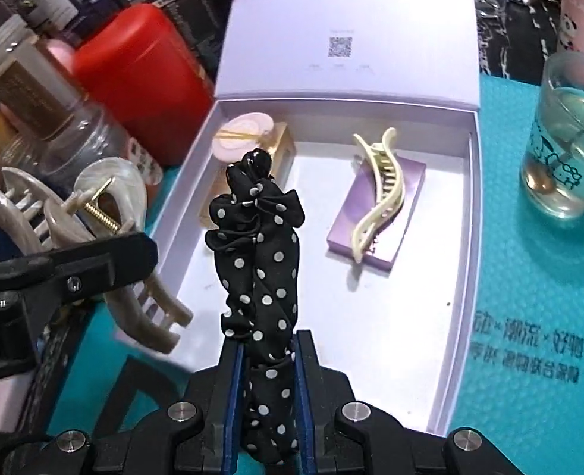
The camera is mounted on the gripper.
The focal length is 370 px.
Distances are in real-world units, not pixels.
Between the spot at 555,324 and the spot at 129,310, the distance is 267 mm.
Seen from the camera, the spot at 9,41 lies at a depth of 178 mm.
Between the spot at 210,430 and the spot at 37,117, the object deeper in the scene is the spot at 37,117.
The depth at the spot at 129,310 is 145 mm.
